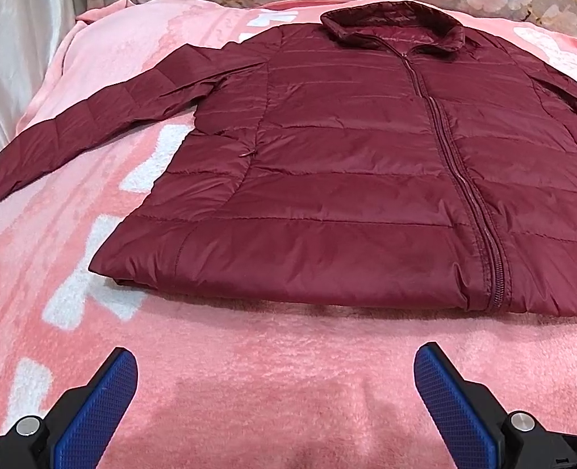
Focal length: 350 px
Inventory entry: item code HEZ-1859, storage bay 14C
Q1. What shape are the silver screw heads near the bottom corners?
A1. round

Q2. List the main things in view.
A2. maroon puffer jacket, pink and white blanket, two gripper fingers

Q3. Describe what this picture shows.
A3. A maroon quilted jacket lies zipped up on a fuzzy pink and white blanket, with two gripper fingers in front of it.

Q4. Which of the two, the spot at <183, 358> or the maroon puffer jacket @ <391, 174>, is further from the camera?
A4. the maroon puffer jacket @ <391, 174>

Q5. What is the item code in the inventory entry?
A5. HEZ-1859

